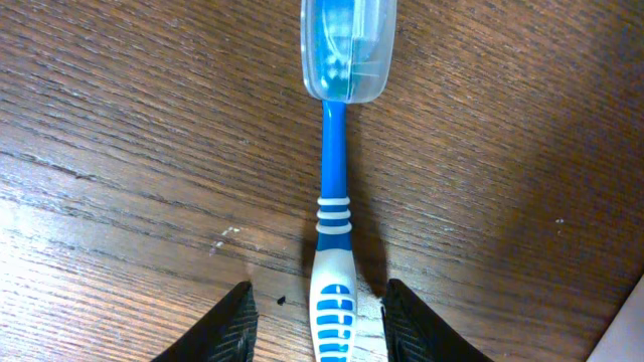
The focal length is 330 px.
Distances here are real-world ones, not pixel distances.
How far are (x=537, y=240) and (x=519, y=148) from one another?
0.031 meters

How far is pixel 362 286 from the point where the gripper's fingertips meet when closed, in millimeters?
14

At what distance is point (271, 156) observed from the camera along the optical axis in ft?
0.292

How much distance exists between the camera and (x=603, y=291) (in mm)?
109

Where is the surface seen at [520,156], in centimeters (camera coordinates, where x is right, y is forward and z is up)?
(5.8, 9.5, 0.7)

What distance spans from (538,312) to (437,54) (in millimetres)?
91

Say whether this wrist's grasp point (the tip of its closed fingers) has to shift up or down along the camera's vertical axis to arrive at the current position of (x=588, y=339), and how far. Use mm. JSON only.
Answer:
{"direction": "down", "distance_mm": 21}

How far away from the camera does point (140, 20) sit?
0.258 ft

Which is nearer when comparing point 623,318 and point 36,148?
point 36,148

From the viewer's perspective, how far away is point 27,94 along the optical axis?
8.0 cm

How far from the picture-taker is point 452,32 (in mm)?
85

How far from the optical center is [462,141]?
0.093 meters

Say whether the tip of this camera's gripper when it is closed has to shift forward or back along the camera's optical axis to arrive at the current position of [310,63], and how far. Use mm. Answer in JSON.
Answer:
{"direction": "back", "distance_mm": 27}

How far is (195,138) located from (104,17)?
35 mm

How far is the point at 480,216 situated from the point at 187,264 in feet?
0.289

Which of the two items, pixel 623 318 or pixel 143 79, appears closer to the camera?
pixel 143 79

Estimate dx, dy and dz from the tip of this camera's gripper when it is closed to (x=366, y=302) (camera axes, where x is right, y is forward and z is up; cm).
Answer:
(1.5, 0.7, -0.4)

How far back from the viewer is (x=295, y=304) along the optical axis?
3.95 inches

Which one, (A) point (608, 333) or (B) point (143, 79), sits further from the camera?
(A) point (608, 333)

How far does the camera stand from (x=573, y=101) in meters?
0.092

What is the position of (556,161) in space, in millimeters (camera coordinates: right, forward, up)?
(70, 96, 6)

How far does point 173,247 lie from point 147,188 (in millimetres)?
18

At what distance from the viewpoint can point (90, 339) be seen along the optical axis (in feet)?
0.319

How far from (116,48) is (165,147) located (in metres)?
0.026

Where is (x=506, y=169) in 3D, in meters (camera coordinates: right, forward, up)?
(0.054, 0.096, 0.004)
